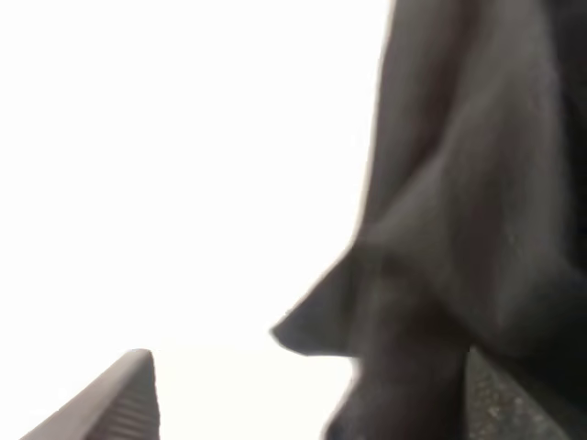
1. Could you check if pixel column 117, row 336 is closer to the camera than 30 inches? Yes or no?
yes
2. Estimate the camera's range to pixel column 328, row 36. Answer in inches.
approximately 8.9 inches
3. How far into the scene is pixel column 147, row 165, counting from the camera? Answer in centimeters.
approximately 28.8 centimeters
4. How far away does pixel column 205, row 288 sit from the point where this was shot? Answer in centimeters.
approximately 26.2 centimeters
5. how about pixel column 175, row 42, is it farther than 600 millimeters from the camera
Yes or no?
no
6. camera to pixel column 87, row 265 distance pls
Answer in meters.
approximately 0.314 meters
